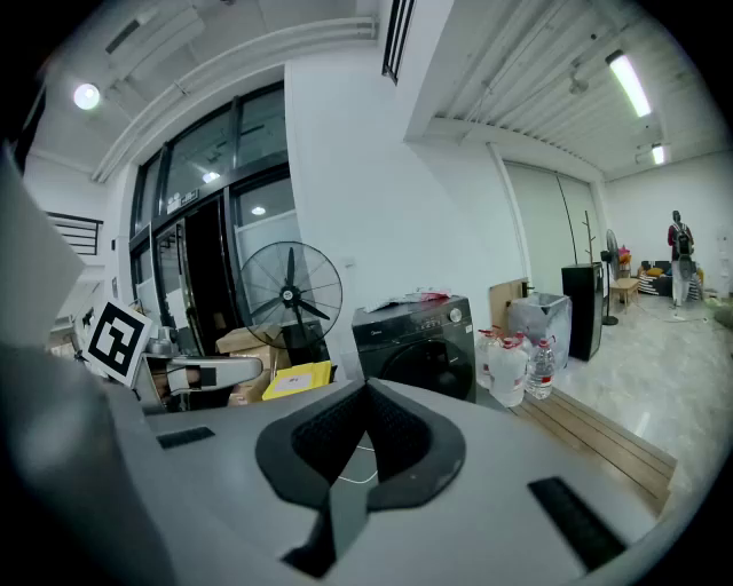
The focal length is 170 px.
The washing machine — depth? (in cm)
73 centimetres
